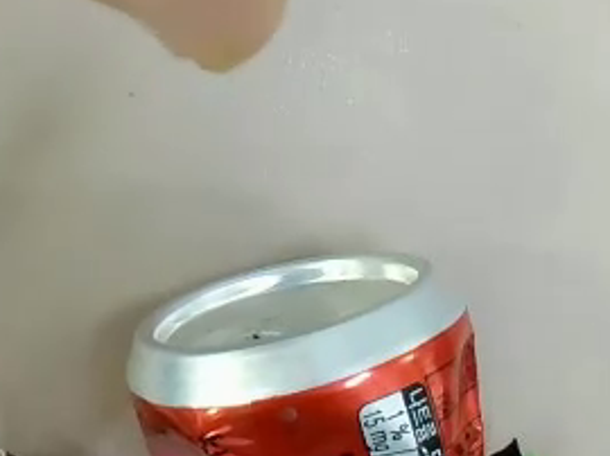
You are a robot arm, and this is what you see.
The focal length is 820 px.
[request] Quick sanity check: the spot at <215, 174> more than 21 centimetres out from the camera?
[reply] no
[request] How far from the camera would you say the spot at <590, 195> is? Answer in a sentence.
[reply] Along the camera's viewing axis, the spot at <590, 195> is 15.1 centimetres out.
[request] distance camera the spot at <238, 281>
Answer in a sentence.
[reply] The spot at <238, 281> has a depth from the camera of 13.7 centimetres.
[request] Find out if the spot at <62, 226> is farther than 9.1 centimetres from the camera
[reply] yes
